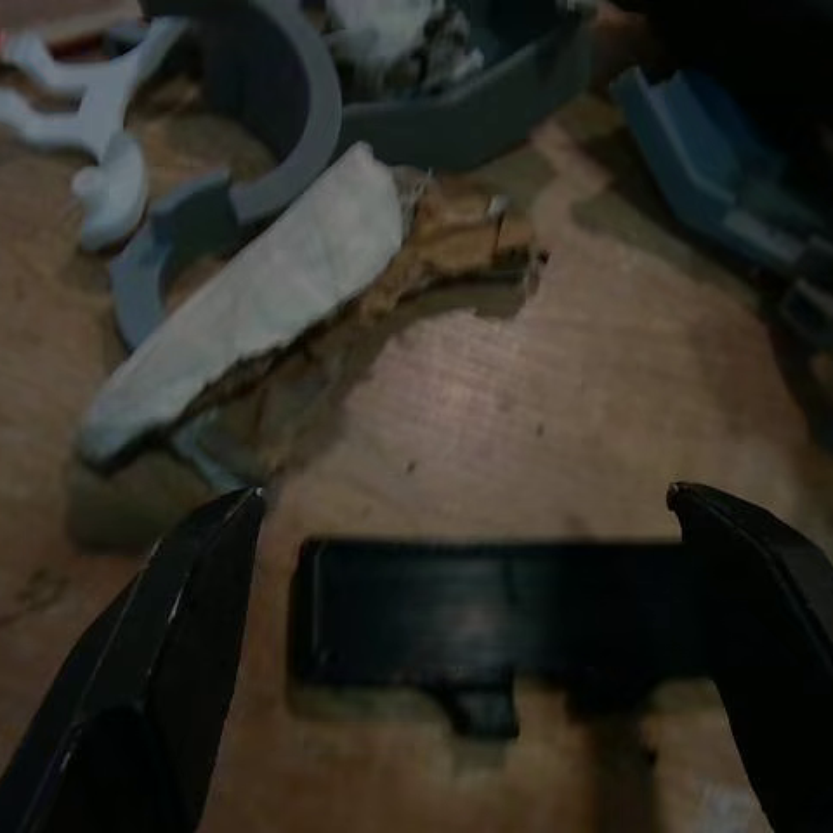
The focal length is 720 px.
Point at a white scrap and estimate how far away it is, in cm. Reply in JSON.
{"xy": [320, 255], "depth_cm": 13.8}
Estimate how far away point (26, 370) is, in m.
0.148
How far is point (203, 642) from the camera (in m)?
0.081
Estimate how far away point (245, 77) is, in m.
0.185
